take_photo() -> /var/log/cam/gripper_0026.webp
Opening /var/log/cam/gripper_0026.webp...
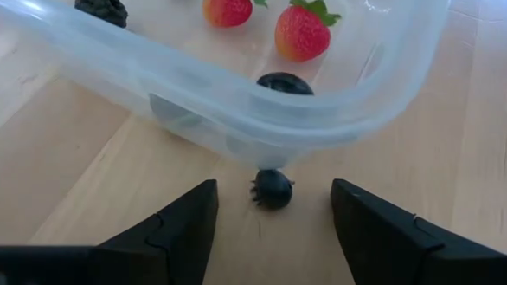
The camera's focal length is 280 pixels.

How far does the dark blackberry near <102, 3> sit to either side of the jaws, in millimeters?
left: 79 mm
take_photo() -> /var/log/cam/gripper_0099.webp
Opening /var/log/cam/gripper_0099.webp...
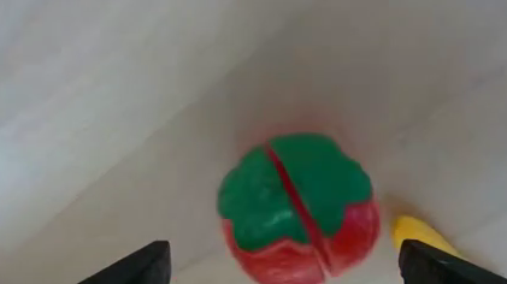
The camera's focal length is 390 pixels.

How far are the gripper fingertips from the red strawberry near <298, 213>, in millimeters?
roughly 14 mm
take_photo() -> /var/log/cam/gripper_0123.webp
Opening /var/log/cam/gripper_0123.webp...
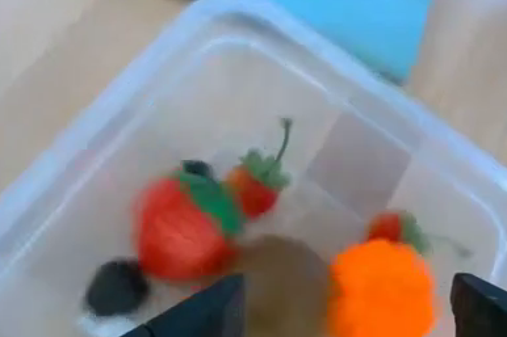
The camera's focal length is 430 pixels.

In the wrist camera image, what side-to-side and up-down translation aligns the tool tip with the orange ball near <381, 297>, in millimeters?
right: 21 mm and down: 39 mm
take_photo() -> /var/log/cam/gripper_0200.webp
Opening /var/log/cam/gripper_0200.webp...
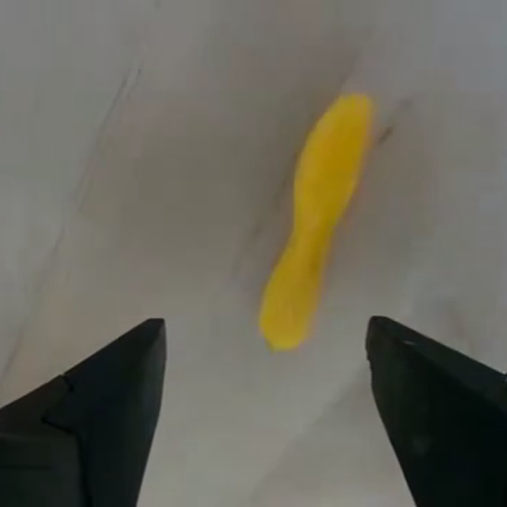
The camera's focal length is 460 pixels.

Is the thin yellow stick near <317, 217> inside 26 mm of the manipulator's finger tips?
no
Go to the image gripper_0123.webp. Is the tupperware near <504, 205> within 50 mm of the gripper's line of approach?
no
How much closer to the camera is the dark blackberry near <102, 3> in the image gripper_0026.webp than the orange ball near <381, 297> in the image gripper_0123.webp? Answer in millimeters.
49 mm
